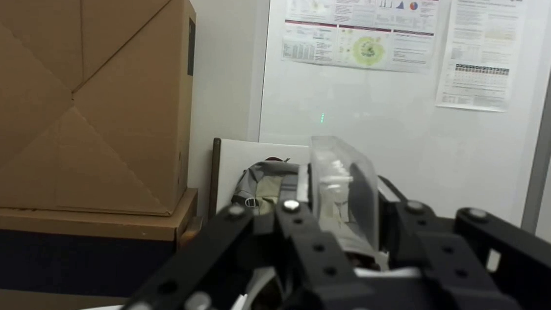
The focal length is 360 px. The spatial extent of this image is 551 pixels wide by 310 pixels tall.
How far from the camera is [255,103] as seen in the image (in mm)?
1155

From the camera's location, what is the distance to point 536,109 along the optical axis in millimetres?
1283

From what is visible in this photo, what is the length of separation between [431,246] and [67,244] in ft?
3.077

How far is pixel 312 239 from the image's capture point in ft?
0.336

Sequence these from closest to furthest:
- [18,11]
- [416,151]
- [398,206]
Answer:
[398,206]
[18,11]
[416,151]

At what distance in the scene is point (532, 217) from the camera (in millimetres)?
1341

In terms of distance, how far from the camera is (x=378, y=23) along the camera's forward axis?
1.181m

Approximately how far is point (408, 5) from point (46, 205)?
1216 mm

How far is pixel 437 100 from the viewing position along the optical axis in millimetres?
1246

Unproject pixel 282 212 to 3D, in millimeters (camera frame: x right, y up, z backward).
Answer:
(2, -20, -125)

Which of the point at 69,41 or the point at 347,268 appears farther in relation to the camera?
the point at 69,41

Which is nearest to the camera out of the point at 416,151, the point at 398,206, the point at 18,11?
the point at 398,206

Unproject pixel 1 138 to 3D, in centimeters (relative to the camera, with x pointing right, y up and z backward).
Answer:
(-65.7, 4.1, -84.4)

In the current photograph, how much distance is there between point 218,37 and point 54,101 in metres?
0.502

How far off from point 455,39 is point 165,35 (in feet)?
3.102

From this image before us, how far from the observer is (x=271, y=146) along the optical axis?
1.110 m

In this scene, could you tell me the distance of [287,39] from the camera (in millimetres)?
1154

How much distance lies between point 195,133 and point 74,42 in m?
0.431

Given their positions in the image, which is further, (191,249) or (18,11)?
(18,11)

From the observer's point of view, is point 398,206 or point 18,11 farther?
point 18,11

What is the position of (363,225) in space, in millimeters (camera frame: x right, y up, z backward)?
(35, -28, -145)

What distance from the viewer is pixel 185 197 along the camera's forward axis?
107.1 centimetres

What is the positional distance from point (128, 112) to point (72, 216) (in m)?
0.287
